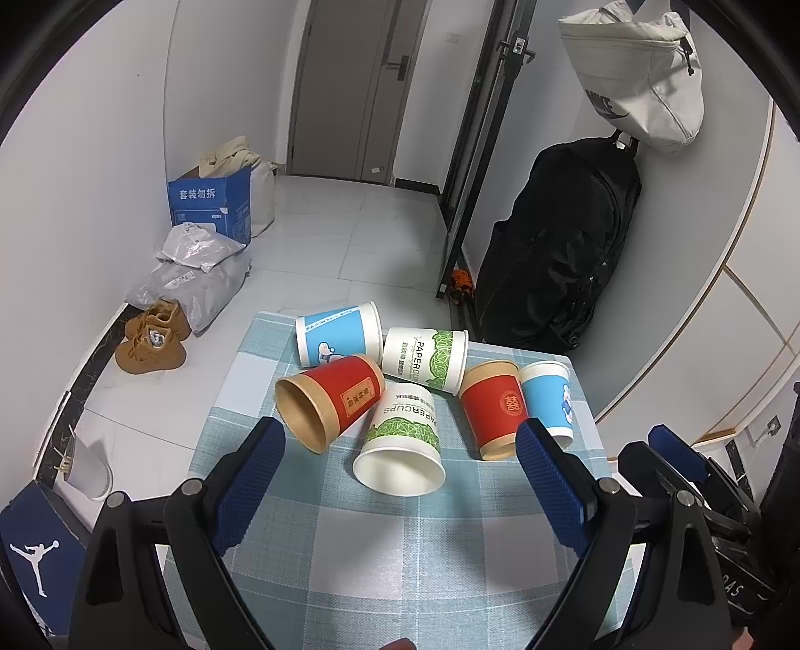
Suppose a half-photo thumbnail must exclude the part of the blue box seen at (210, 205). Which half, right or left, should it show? right
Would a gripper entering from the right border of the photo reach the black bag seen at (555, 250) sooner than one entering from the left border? yes
